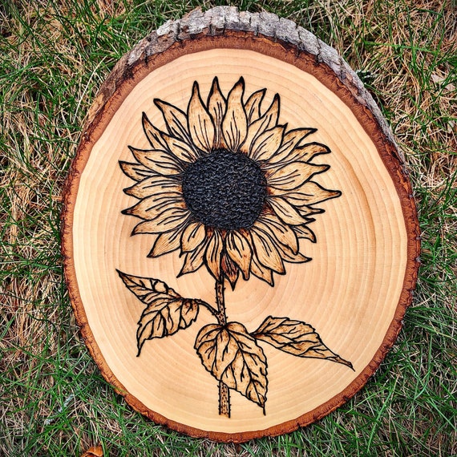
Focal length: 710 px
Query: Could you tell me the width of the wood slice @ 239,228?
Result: About 23.4 centimeters.
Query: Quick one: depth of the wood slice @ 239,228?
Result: About 46.8 centimeters.
